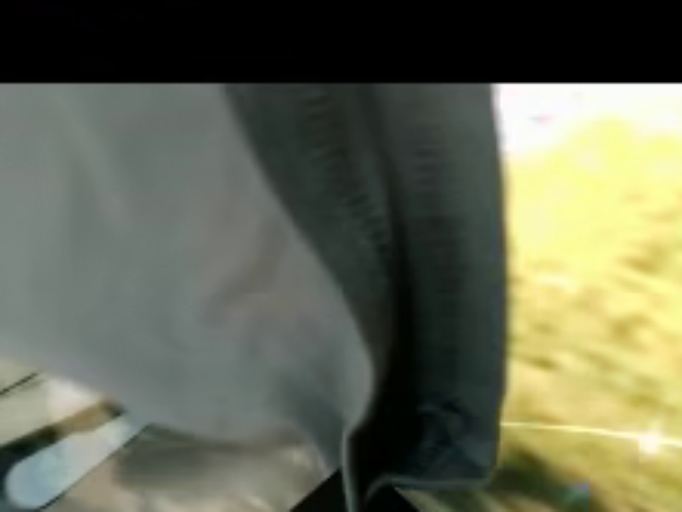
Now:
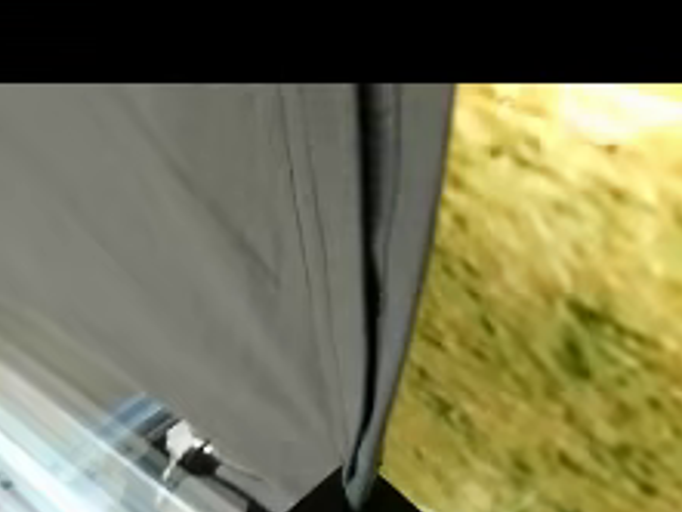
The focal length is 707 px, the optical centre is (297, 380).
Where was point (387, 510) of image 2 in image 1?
on the gripper
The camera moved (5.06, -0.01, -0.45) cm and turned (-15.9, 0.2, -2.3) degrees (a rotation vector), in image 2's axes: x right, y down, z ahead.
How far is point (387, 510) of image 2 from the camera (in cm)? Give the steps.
Match in image 1: it moves with the camera, so can't triangulate
Estimated depth: about 13.7 cm
